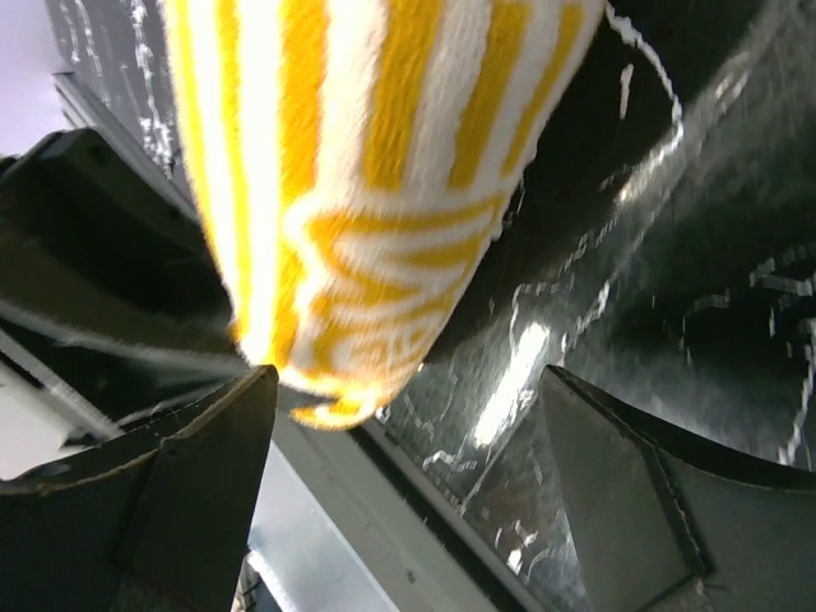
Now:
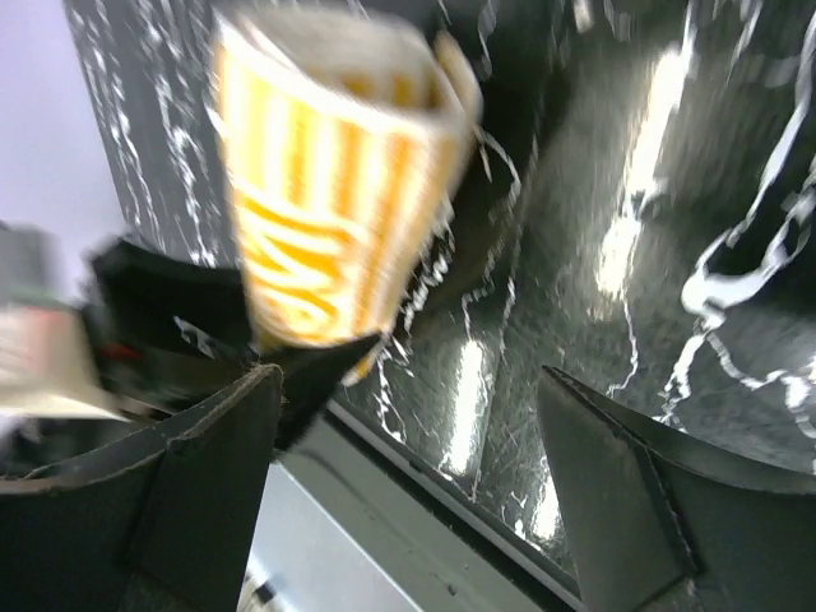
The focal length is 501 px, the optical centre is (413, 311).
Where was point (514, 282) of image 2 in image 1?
[611, 289]
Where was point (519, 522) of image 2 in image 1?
[517, 553]
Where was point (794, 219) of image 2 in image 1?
out of view
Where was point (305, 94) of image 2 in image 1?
out of view
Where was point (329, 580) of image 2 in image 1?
[275, 507]
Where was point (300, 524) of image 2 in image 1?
hidden
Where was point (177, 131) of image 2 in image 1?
out of view
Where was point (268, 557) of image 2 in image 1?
hidden
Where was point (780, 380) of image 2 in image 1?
out of view
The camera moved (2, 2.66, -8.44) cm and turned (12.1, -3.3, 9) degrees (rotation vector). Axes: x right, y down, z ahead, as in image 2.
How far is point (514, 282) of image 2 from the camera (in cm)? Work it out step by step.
Same point in image 1: (611, 289)
Lens distortion: small
Corrected for the turn = (611, 289) rotated by (-12.1, 3.3, -9) degrees = (649, 362)
Shift in x = 649 - 514 = 135 px
Pixels from centre = 649 - 413 = 236 px
Depth = (focal length * move right - pixels from centre * move ahead) / shift = (501 * 2 - 236 * (-8.44)) / 135 = (1002 - (-1991.84)) / 135 = 2993.84 / 135 = 22.2 cm
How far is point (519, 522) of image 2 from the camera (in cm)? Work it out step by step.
Same point in image 1: (517, 553)
Lens distortion: small
Corrected for the turn = (517, 553) rotated by (-12.1, 3.3, -9) degrees = (616, 680)
Shift in y = 680 - 522 = 158 px
Pixels from centre = 680 - 311 = 369 px
Depth = (focal length * move down - pixels from centre * move ahead) / shift = (501 * 2.66 - 369 * (-8.44)) / 158 = (1332.66 - (-3114.36)) / 158 = 4447.02 / 158 = 28.1 cm
